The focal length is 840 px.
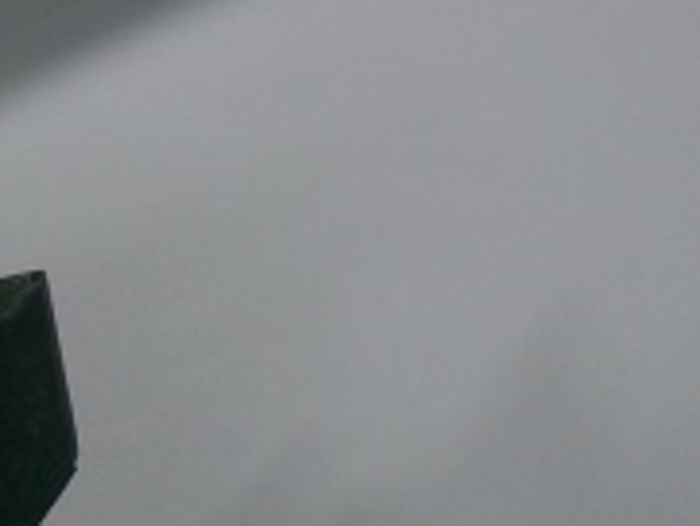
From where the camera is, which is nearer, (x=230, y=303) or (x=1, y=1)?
(x=230, y=303)

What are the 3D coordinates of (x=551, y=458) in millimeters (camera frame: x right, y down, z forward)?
(35, 34, 143)

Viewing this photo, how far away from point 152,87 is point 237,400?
8.1 centimetres

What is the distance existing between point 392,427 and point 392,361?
13 millimetres

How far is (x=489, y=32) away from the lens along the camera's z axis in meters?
0.214

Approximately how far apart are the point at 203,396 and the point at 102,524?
0.088 ft

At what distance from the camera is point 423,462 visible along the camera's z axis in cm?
14.1

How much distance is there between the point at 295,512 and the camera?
0.134 metres

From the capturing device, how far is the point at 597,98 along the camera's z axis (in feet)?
0.663

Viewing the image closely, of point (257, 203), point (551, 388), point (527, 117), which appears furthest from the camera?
point (527, 117)

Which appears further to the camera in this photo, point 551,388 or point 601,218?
point 601,218

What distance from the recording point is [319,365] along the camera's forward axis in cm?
15.2

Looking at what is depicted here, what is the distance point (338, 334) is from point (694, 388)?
6.8 centimetres

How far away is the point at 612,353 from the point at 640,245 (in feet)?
0.096

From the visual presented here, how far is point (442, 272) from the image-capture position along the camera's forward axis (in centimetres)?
16.7

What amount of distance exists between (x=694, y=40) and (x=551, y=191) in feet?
0.238

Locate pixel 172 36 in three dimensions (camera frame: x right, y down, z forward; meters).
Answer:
(-0.041, -0.052, 0.203)

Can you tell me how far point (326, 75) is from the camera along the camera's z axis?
19.9cm

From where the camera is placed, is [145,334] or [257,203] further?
[257,203]

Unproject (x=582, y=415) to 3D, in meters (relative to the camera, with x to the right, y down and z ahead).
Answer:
(0.042, 0.028, 0.149)

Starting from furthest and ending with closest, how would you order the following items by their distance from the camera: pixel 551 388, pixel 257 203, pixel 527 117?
1. pixel 527 117
2. pixel 257 203
3. pixel 551 388

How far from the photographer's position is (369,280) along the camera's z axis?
16.4 cm

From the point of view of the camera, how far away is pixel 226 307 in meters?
0.158
